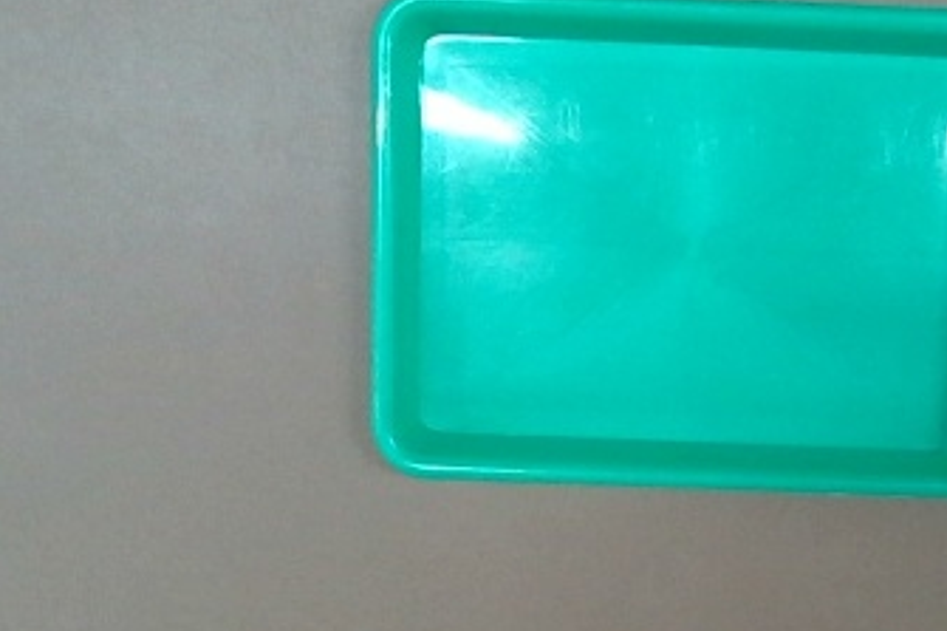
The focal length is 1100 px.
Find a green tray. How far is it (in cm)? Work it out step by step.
Location: (696, 244)
Opposite edges: (686, 483), (706, 0)
Span in pixels = sqrt((706 - 686)^2 + (483 - 0)^2) = 483 px
Real span ≈ 25.1 cm
Distance = focal length * real span / span in pixels = 1100 * 25.1 / 483 = 57.2 cm
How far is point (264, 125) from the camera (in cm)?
57.8
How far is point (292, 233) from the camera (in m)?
0.589
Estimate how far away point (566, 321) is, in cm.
60.0
